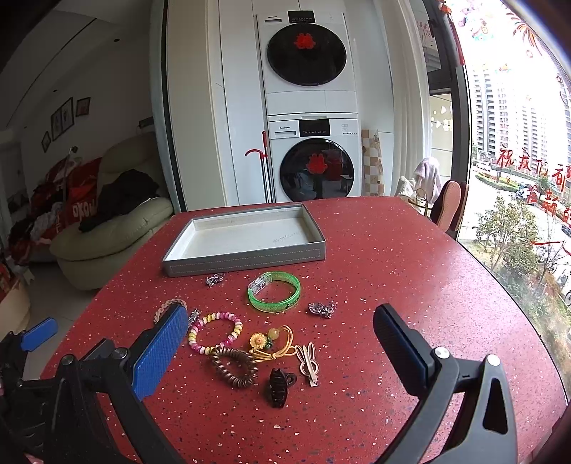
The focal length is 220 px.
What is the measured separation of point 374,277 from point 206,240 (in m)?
0.368

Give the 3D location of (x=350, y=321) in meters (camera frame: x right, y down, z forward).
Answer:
(0.089, 0.097, 0.252)

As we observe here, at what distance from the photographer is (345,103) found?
3.774ft

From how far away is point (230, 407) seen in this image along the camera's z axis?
0.166 metres

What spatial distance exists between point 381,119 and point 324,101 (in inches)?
19.60

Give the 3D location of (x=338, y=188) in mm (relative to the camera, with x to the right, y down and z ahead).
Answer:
(405, -379, 1431)

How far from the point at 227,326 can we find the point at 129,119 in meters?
2.500

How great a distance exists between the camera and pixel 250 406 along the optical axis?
0.548 feet

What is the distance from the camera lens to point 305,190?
1453mm

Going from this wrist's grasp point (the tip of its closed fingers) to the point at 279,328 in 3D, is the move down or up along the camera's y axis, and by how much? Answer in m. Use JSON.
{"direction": "down", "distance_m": 0.063}

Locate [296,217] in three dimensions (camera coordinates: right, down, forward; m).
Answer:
(0.043, -0.067, 0.558)

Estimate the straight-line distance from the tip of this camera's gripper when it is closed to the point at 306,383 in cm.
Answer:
12.0

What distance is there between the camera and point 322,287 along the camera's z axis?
318 millimetres

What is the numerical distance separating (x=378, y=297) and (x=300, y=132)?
4.135 ft

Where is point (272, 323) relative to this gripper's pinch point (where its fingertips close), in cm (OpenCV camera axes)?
(-1.0, 6.4, 13.7)

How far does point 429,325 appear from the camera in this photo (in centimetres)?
21.9

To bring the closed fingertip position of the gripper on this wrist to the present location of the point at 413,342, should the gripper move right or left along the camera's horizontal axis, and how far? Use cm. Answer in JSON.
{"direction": "right", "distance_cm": 5.2}

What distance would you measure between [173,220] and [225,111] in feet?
3.179

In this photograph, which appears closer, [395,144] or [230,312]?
[230,312]

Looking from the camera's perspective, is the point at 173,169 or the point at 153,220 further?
the point at 173,169

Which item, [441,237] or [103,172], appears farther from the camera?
[103,172]

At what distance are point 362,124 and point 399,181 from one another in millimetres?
650

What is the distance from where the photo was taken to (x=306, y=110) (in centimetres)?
119.6

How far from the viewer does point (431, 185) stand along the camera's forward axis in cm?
82.4

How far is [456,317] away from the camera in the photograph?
215 millimetres

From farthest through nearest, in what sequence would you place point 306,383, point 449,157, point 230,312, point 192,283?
1. point 449,157
2. point 192,283
3. point 230,312
4. point 306,383

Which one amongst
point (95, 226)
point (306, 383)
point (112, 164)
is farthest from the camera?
point (112, 164)
